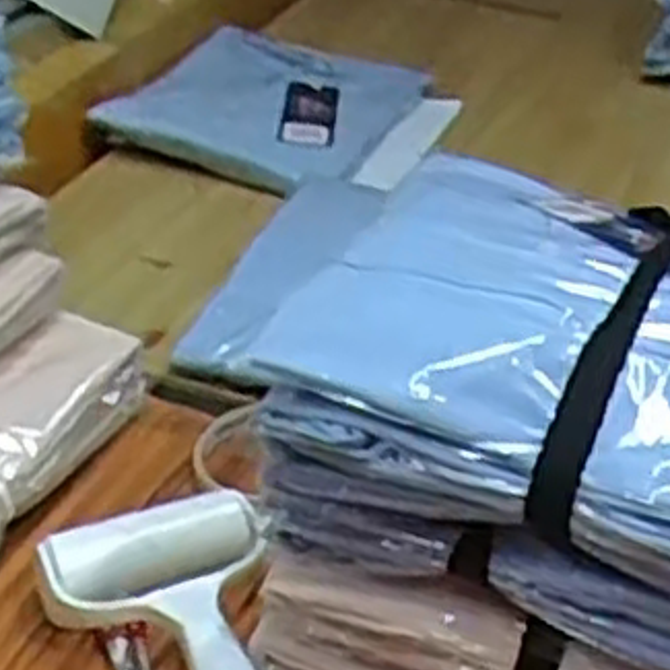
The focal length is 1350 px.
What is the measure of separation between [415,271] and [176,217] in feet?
1.784

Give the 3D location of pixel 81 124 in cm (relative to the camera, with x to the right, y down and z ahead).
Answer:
(-20.6, -17.1, 110.0)

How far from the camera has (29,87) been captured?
108.1cm

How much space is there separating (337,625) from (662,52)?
80.6 centimetres

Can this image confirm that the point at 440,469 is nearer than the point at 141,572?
Yes

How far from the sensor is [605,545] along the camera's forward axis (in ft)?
1.688

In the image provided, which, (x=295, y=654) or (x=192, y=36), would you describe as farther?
(x=192, y=36)

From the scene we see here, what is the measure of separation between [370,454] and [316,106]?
64.5cm

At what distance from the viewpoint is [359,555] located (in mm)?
583

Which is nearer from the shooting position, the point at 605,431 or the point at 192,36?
the point at 605,431

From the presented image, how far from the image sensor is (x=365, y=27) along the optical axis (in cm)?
148.9

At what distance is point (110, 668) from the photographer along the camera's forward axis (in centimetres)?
66.6

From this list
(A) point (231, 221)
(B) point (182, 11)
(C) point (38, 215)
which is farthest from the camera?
(B) point (182, 11)

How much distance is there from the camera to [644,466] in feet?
1.669

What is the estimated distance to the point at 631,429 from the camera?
1.703 ft

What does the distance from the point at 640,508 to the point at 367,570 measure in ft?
0.447

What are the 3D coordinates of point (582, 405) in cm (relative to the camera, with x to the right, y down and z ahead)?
(9.7, 2.8, 52.8)

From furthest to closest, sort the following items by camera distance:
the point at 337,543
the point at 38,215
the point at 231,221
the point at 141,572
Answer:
the point at 231,221 > the point at 38,215 > the point at 141,572 > the point at 337,543

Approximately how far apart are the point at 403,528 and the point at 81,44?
677mm

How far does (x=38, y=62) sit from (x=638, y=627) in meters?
0.730

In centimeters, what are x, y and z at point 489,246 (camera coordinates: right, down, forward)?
(6.8, -3.9, 59.1)

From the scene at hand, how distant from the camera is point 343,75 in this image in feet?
3.941

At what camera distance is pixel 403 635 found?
589 mm
